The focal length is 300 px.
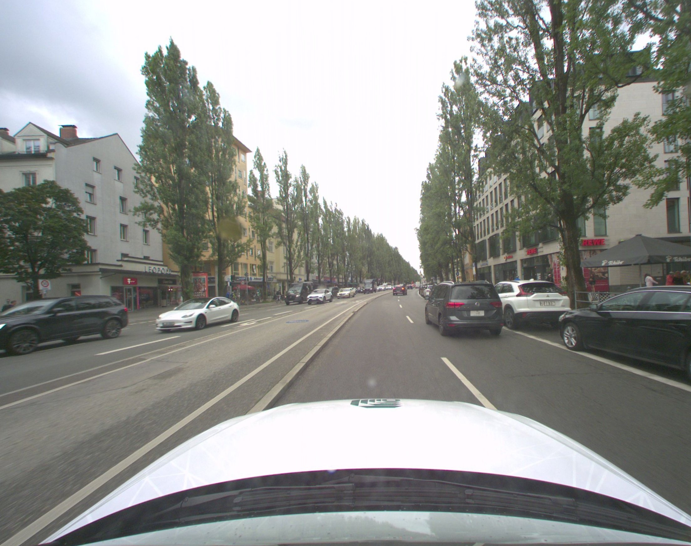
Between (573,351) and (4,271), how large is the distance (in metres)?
37.6

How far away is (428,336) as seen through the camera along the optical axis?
8.68 metres

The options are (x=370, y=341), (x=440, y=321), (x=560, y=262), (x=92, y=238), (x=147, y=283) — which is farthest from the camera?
(x=147, y=283)

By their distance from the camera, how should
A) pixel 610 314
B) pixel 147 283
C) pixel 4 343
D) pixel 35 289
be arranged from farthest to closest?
1. pixel 147 283
2. pixel 35 289
3. pixel 4 343
4. pixel 610 314

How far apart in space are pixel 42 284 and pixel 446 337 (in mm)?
31543

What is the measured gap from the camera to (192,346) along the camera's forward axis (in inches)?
335

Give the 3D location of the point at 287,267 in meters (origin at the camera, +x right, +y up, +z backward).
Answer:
(-9.33, 0.75, -51.84)

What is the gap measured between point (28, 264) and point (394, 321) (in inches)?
1279

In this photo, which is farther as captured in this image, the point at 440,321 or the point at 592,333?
the point at 440,321

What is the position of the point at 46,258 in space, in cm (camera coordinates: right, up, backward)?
(-2255, 105, -2530)

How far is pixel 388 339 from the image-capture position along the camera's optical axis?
862 cm

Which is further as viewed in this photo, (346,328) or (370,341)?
(346,328)

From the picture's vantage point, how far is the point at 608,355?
229 inches

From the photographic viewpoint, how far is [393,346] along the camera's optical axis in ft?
24.5

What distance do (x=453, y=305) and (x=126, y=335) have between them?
13443mm

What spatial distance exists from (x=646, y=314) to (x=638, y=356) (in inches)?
30.2

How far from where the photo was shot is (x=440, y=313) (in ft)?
29.4

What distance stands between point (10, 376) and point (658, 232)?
40.1 metres

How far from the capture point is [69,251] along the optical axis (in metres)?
31.6

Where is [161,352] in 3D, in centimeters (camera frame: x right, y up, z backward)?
(-444, -194, -777)

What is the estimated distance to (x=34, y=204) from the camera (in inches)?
1019

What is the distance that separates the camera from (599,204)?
14134 millimetres

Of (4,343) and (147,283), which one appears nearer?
(4,343)
